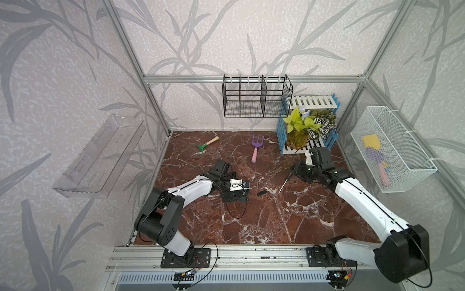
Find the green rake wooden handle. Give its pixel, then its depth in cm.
(201, 147), 113.3 cm
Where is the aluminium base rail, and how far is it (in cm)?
(137, 258), 76.4 cm
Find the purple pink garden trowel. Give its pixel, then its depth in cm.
(371, 152), 89.4 cm
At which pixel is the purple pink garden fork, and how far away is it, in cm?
(257, 144), 115.5 cm
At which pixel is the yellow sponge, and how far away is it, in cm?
(373, 142), 86.0 cm
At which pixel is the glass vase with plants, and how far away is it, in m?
(304, 126), 0.922 m
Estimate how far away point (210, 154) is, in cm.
111.3
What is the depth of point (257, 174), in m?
1.016
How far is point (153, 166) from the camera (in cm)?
110.6
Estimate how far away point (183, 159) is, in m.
1.081
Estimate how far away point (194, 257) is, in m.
0.747
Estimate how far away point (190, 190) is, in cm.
54.9
